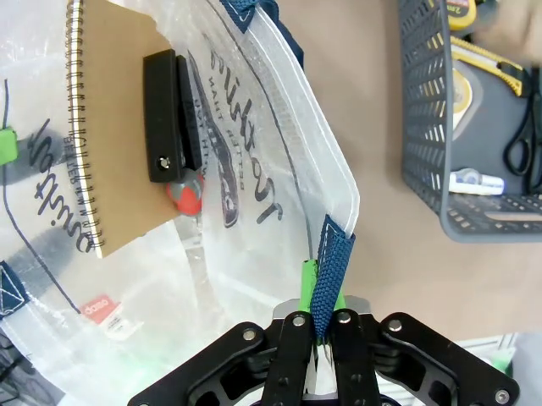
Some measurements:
Of the point at (359, 265) and the point at (340, 230), the camera is farther from the point at (359, 265).
The z-distance from the camera to the point at (387, 201) is twelve inches.
The point at (459, 35) has a depth from the camera of ten inches.
The depth of the point at (486, 308) exceeds that of the point at (329, 313) by eight inches.
As the crow flies, the point at (185, 392) to the point at (387, 201) is eleven inches.
In camera coordinates, the point at (185, 392) has a depth of three inches.
